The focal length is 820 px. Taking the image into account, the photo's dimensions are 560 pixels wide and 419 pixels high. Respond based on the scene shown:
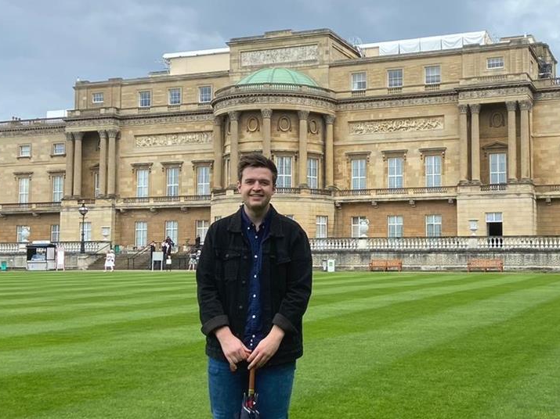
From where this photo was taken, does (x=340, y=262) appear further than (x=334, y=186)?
No

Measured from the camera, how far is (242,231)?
20.0ft

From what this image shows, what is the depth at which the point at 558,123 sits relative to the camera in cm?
6157

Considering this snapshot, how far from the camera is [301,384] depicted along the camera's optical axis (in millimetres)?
10092

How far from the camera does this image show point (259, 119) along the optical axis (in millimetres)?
63232

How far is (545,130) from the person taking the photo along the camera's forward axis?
61.8 meters

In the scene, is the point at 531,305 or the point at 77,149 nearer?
the point at 531,305

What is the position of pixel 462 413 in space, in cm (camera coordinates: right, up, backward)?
(191, -214, -860)

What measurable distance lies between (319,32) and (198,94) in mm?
12266

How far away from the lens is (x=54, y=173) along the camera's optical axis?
76665 millimetres

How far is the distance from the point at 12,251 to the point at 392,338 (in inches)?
2057

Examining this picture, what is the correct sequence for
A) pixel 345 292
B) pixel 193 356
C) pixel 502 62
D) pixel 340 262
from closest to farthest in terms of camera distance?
pixel 193 356 → pixel 345 292 → pixel 340 262 → pixel 502 62

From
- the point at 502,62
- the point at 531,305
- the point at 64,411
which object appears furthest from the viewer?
the point at 502,62

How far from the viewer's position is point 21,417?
8302 mm

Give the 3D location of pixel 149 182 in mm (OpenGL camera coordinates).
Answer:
(-11541, 2385, -71728)

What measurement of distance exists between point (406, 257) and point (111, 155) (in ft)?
103

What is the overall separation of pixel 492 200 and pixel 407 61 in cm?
1383

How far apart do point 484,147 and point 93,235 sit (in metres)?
33.6

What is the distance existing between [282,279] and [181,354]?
6514 millimetres

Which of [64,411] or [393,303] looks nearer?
[64,411]

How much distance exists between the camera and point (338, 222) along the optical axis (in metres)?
65.6

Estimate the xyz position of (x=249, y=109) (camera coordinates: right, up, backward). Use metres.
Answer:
(-2.34, 7.70, -62.39)

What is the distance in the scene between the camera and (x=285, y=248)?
608 cm
